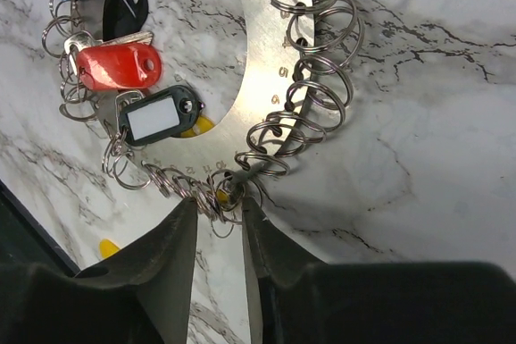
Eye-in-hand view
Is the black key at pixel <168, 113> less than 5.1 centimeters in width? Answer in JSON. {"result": true}
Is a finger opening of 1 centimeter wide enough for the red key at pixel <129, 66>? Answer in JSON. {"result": false}
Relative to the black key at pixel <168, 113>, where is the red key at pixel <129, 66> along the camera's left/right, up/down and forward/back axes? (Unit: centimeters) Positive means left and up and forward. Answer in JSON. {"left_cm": 1.9, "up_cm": 2.4, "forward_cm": 0.4}
